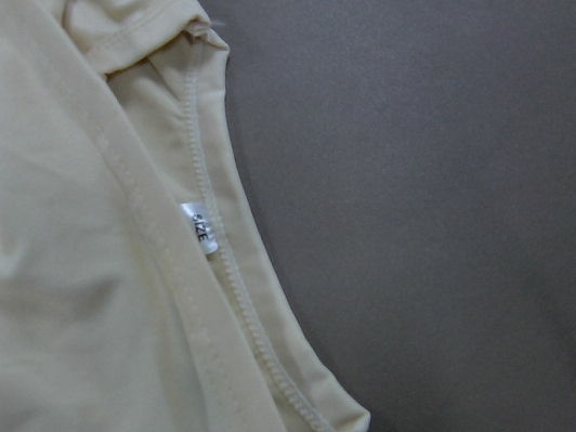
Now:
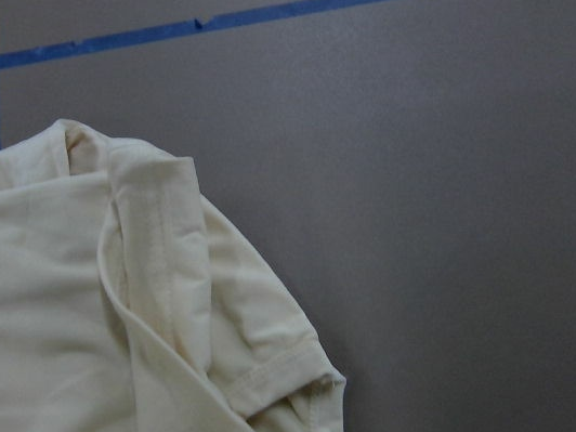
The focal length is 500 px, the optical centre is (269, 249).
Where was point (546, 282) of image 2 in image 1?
out of view
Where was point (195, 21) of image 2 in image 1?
out of view
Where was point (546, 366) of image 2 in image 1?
out of view
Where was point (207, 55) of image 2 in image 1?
out of view
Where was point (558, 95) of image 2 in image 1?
out of view
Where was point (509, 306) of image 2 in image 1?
out of view
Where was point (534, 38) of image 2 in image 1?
out of view
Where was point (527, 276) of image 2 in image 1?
out of view
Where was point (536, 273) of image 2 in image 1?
out of view
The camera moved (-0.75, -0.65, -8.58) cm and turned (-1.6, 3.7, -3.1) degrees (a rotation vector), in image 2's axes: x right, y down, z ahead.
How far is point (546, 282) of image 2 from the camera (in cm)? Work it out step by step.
In image 1: out of view, so can't triangulate
Depth by eye ≈ 26.1 cm
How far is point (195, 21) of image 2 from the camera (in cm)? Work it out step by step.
In image 1: out of view, so can't triangulate
Depth by eye ≈ 29.9 cm
